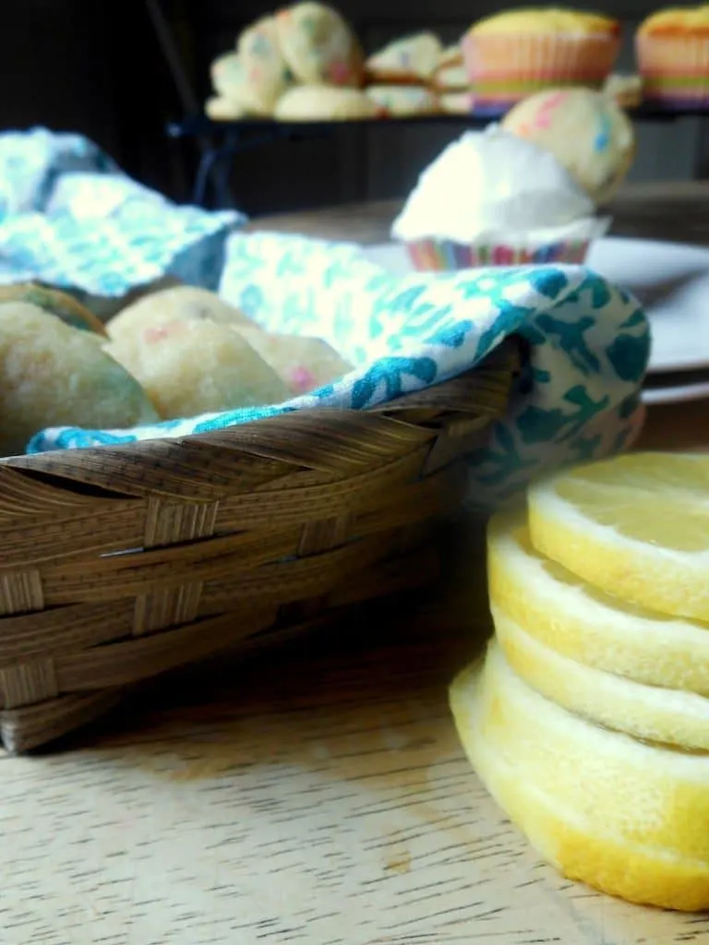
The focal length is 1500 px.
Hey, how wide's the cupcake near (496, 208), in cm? 7.2
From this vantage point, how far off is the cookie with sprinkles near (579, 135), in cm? 61.2
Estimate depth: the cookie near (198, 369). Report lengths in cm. 39.9
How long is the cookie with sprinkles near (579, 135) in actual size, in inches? 2.0
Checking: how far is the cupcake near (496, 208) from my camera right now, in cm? 55.7
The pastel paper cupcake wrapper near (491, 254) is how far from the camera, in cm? 56.1
